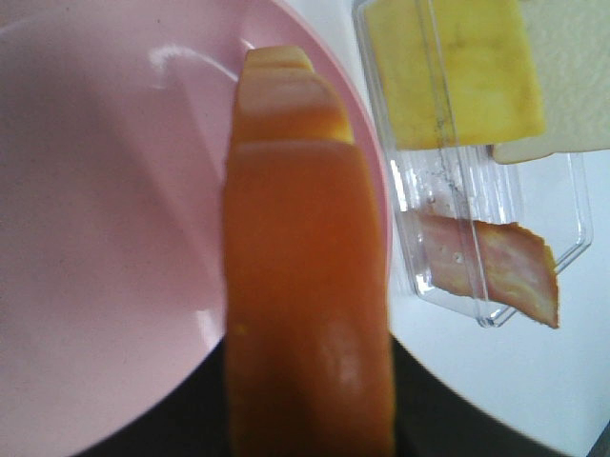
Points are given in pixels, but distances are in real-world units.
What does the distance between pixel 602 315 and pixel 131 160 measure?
1.530 ft

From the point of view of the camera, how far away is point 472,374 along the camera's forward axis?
322 millimetres

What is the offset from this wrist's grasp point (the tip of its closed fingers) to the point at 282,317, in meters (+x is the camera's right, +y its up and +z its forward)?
(-0.002, 0.019, -0.065)

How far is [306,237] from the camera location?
58mm

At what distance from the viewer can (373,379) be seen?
0.058 metres

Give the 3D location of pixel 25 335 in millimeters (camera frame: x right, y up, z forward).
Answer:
(-92, -42, 157)

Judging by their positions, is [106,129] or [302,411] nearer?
[302,411]

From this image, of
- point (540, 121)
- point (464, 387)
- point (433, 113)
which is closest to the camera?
point (540, 121)

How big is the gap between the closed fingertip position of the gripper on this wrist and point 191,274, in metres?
0.084

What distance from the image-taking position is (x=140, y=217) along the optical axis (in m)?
0.179

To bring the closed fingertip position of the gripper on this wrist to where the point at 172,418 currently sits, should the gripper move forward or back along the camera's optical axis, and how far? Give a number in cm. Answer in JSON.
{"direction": "back", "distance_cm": 5.2}

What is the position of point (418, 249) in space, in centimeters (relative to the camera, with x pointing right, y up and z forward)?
(6.7, -2.4, 27.2)

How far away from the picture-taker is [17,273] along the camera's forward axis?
0.156 m

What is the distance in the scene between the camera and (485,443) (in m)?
0.061

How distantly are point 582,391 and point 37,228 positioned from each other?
1.521 feet

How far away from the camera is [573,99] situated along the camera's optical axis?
0.910 feet

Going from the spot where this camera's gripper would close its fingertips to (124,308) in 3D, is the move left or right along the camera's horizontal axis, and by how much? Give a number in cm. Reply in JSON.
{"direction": "left", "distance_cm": 6.6}

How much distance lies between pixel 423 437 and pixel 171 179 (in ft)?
0.483

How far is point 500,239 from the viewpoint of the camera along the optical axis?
0.218m

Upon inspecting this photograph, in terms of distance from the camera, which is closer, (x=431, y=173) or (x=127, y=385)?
(x=127, y=385)

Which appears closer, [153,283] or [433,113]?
[153,283]

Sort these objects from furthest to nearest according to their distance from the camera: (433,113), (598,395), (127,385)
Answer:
1. (598,395)
2. (433,113)
3. (127,385)

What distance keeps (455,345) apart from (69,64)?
27.0 centimetres

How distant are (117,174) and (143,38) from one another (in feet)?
0.169

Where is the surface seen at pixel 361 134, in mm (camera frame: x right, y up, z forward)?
(27, 34, 216)

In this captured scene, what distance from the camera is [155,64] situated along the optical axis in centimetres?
18.1

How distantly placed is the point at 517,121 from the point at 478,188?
124 millimetres
